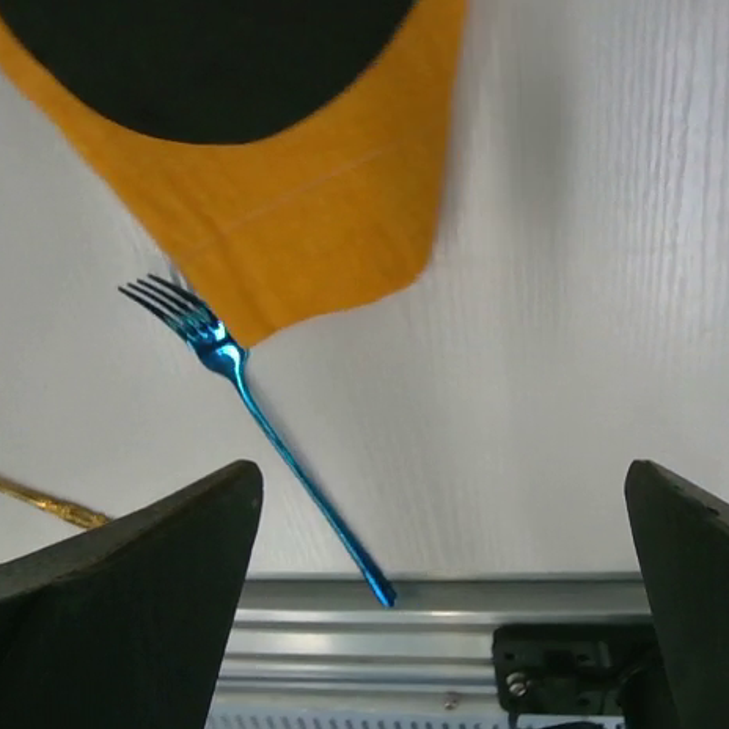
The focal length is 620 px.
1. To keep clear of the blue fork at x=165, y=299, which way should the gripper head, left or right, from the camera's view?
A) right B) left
A)
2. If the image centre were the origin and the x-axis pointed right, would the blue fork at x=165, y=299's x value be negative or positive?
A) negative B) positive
A)
